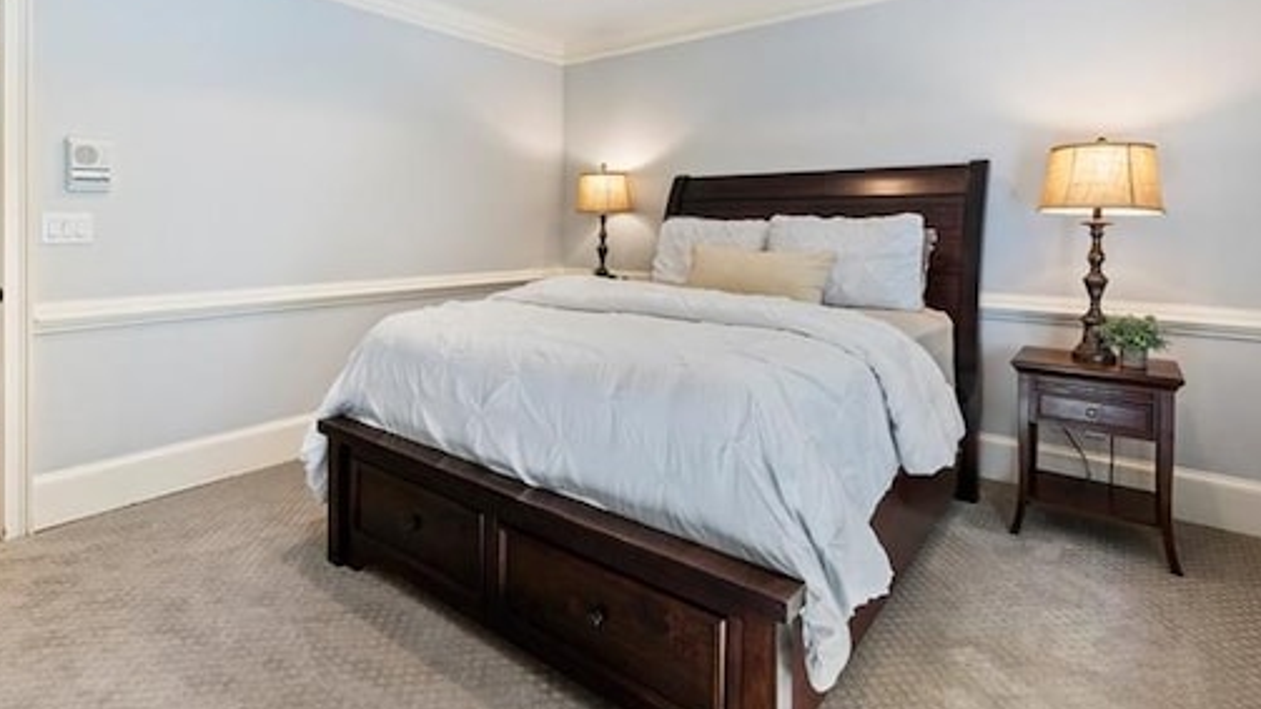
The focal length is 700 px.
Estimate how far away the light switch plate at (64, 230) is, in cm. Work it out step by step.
Edge pixels: (41, 227), (95, 227)
True size ≈ 21.9 cm
Size in the image = 95 - 41 = 54 px
Distance from the camera = focal length * true size / size in the image = 700 * 21.9 / 54 = 283.9 cm
